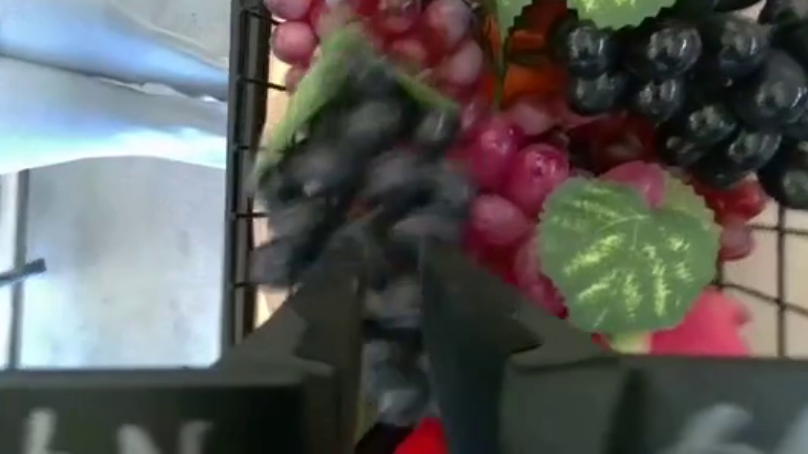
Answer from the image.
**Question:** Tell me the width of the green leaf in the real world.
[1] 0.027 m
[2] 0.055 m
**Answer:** 2

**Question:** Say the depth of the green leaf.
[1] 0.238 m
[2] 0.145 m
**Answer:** 2

